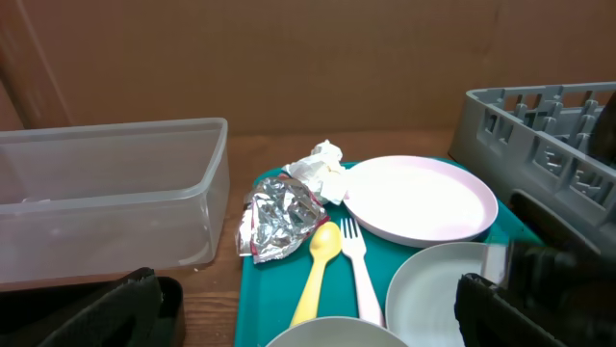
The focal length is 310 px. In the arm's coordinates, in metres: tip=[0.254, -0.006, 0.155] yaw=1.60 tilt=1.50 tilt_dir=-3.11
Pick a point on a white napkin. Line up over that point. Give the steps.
White napkin: at (318, 170)
Going straight down, the gripper lands: below the image
Offset right in the image ≈ 0.008 m
Offset up in the image ≈ 0.266 m
Image right, in the arm's axes = (cos(yaw), sin(yaw)) = (cos(1.60), sin(1.60)) = (-0.029, 1.000)
Image up, in the arm's axes = (-sin(yaw), cos(yaw)) = (-1.000, -0.029)
Move = offset right * image right + offset up * image up = 0.008 * (-0.029, 1.000) + 0.266 * (-1.000, -0.029) = (-0.266, 0.000) m
Target = tip + move = (0.254, -0.006) + (-0.266, 0.000) = (-0.012, -0.006) m
Distance to move = sqrt((-0.266)^2 + 0.000^2) = 0.266 m
Lined up before the move (within 0.02 m)? 0.266 >= 0.02, so no
